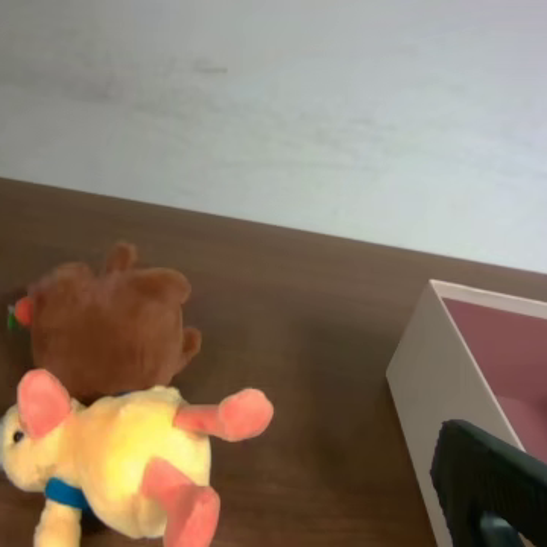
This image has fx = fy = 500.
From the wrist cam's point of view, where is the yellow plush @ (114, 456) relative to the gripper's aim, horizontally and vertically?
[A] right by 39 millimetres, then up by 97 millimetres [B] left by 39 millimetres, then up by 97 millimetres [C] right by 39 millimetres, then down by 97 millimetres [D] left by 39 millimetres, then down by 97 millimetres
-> D
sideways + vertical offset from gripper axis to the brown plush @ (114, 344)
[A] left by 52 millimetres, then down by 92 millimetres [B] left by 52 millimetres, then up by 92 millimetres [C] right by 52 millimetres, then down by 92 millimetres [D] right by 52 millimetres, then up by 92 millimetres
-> A
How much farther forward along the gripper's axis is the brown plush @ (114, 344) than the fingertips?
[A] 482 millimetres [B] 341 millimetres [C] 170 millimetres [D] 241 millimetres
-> C
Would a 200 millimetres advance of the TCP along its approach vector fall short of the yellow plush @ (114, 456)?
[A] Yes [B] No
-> B
